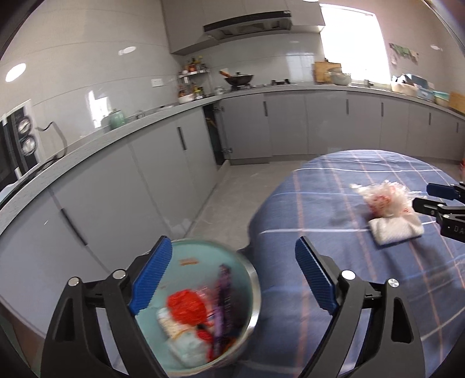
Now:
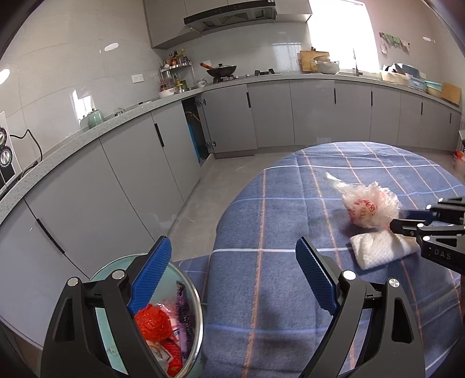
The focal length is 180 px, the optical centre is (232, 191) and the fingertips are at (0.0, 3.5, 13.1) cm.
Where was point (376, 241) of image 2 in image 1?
[390, 223]
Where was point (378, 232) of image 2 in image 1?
[391, 218]
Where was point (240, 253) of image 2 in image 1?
[286, 232]
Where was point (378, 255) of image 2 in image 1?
[391, 233]
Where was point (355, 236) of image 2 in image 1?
[372, 220]
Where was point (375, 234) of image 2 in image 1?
[389, 219]
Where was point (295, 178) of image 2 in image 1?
[321, 177]
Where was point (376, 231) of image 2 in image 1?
[391, 217]
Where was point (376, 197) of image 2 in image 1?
[389, 191]
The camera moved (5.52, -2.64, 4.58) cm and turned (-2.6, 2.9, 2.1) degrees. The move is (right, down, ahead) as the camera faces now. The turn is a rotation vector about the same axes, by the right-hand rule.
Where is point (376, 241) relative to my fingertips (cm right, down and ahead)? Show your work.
Same point in image 1: (390, 223)
Lens distortion: too large to triangulate
Estimated depth ≈ 15.1 cm
Right of the camera ≈ 16.5 cm
Down from the camera ≈ 5.8 cm
From the fingertips = (right, down, depth) - fingertips = (16.5, 5.8, 15.1) - (0.0, 3.5, 13.1) = (16.5, 2.3, 2.0) cm
Would closing now pinch that exact spot? no
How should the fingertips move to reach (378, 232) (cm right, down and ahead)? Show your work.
Same point in image 1: (391, 218)
Lens distortion: too large to triangulate
Estimated depth ≈ 16.0 cm
Right of the camera ≈ 17.8 cm
Down from the camera ≈ 5.0 cm
From the fingertips = (right, down, depth) - fingertips = (17.8, 5.0, 16.0) - (0.0, 3.5, 13.1) = (17.8, 1.5, 2.9) cm
Would closing now pinch that exact spot? no
